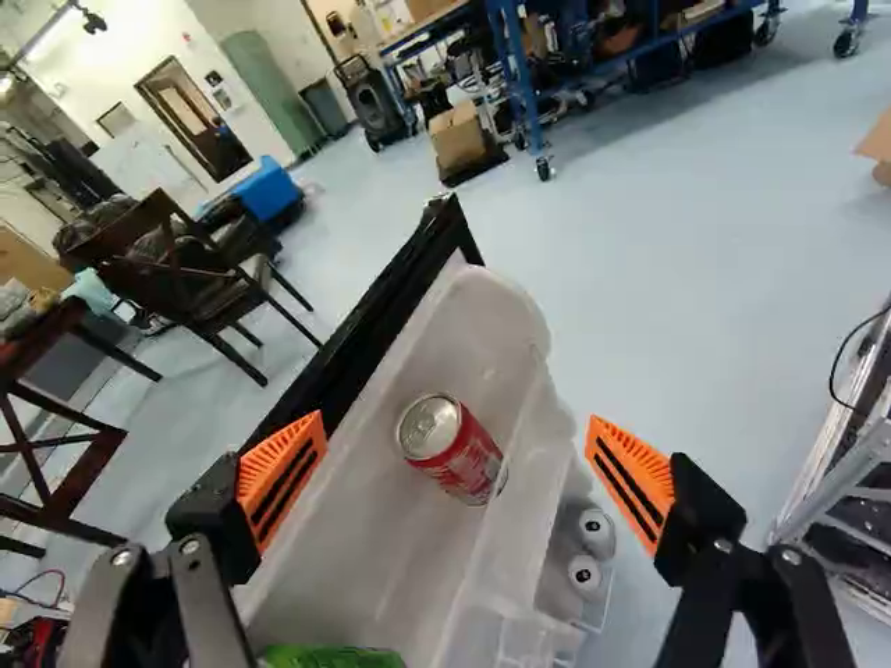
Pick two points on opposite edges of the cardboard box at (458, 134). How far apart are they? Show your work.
Actual size ≈ 37.7 cm
Opposite edges: (432, 142), (481, 128)
Size in pixels = √((481 - 432)² + (142 - 128)²) = 51 px
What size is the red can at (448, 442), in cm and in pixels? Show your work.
Actual size ≈ 9.3 cm
Opposite edges: (405, 410), (497, 479)
Size in pixels = √((497 - 405)² + (479 - 410)²) = 115 px
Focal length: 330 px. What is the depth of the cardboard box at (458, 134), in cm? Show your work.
Depth = focal length × actual size / size in pixels = 330 × 37.7 / 51 = 243.9 cm
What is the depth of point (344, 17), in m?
4.767
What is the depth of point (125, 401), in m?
2.306
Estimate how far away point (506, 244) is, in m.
1.734
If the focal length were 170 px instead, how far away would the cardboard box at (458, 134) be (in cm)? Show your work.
Depth = focal length × actual size / size in pixels = 170 × 37.7 / 51 = 125.7 cm
